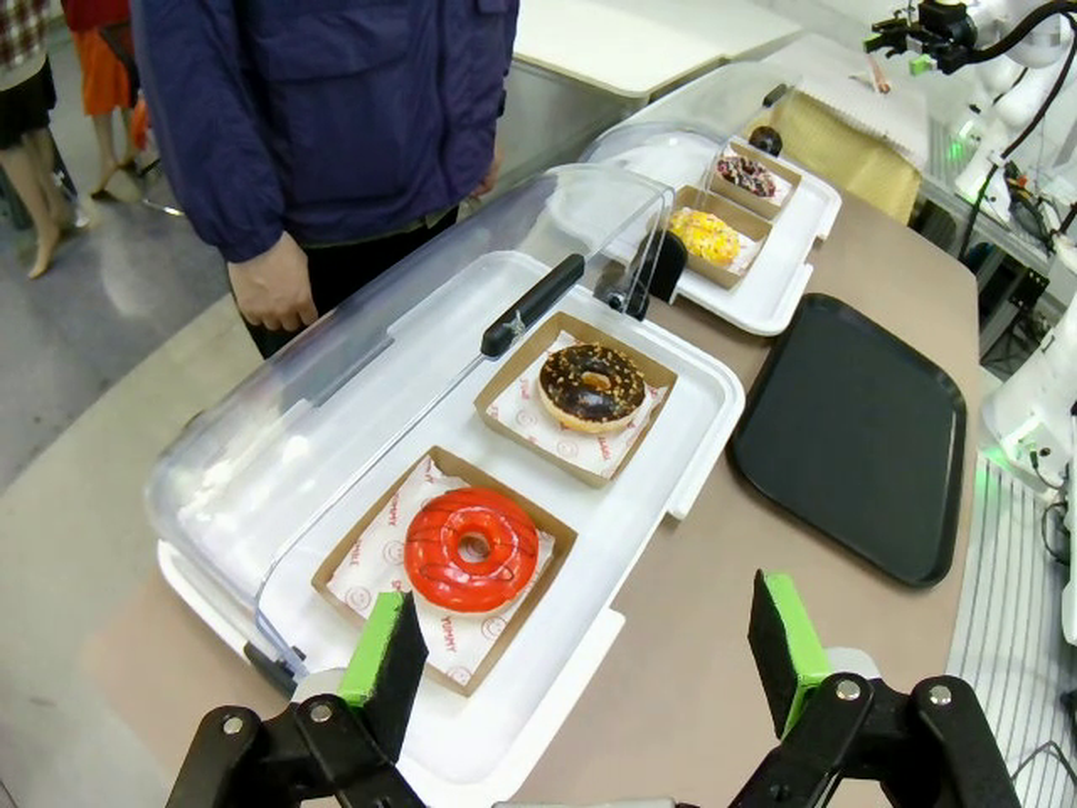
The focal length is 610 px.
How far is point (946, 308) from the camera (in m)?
0.782
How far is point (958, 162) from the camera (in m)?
1.323
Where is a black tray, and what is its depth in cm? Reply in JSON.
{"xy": [850, 433], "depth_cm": 58.5}
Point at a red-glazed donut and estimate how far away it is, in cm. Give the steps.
Location: (455, 581)
Endpoints: (406, 550), (537, 550)
Apparent size = 537 - 406 = 131 px
Physical size ~ 9.0 cm
Distance = focal length * physical size / apparent size = 610 * 9.0 / 131 = 41.9 cm
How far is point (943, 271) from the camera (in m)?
0.849
